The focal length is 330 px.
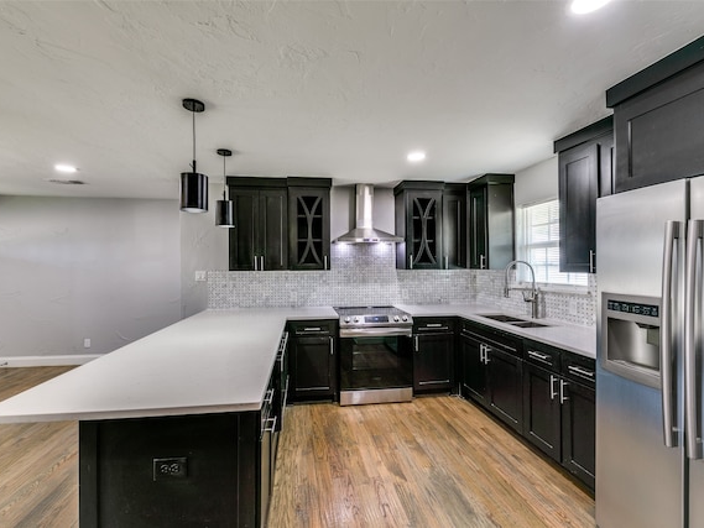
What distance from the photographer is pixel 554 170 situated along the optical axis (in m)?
3.18

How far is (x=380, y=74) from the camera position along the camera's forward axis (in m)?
1.69

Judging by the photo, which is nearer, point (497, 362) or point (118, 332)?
point (497, 362)

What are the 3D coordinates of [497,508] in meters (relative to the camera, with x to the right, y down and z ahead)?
(0.87, 1.47, 2.01)

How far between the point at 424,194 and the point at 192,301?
3520 mm

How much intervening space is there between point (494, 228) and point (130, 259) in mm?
5094

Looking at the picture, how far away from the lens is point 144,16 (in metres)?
1.24

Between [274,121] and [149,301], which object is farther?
[149,301]

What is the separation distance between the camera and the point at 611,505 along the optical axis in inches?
67.7

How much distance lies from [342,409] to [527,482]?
1.69m

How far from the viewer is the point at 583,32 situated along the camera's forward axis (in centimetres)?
143

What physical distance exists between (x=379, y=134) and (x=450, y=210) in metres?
1.98

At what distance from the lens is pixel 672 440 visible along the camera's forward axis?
138 centimetres

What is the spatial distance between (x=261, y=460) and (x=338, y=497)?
900 millimetres

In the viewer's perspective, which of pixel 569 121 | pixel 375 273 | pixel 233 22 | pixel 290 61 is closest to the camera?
pixel 233 22

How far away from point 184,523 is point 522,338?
8.28 ft

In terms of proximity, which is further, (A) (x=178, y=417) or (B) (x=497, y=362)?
(B) (x=497, y=362)

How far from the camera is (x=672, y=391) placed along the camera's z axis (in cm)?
138

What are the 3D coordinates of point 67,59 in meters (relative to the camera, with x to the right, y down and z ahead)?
(-1.35, -0.97, 1.50)

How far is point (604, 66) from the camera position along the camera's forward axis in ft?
5.51

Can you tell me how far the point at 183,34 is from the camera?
1.34 metres

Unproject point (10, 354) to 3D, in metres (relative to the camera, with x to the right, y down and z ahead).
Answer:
(-5.02, 1.33, 4.58)

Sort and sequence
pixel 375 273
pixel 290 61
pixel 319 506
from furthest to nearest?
pixel 375 273 → pixel 319 506 → pixel 290 61
